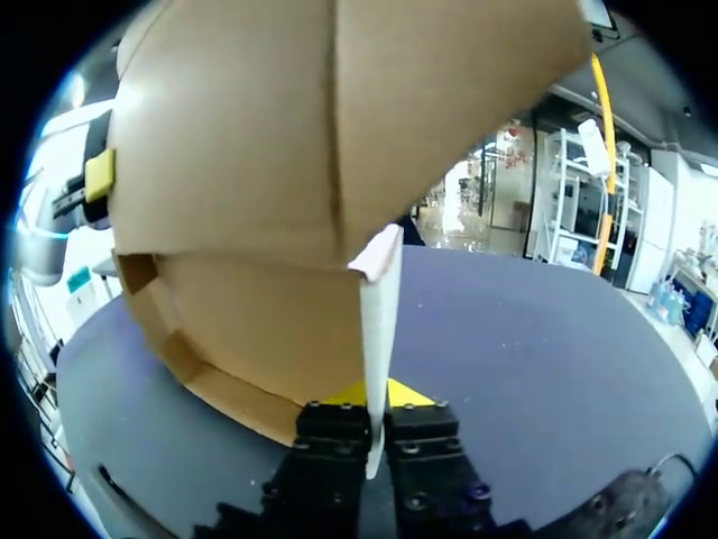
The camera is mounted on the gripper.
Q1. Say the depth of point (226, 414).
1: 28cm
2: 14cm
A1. 2: 14cm

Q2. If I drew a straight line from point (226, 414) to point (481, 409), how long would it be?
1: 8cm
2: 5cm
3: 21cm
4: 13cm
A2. 3: 21cm

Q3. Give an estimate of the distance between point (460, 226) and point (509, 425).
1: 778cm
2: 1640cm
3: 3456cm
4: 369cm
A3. 4: 369cm

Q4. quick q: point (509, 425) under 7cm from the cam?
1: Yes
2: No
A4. 2: No

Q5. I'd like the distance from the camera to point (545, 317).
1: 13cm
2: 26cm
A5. 2: 26cm

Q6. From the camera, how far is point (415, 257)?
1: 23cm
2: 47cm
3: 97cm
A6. 2: 47cm

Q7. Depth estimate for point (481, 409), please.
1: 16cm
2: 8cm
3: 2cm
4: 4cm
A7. 1: 16cm

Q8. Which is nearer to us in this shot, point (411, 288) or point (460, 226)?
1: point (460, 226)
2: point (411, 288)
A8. 2: point (411, 288)

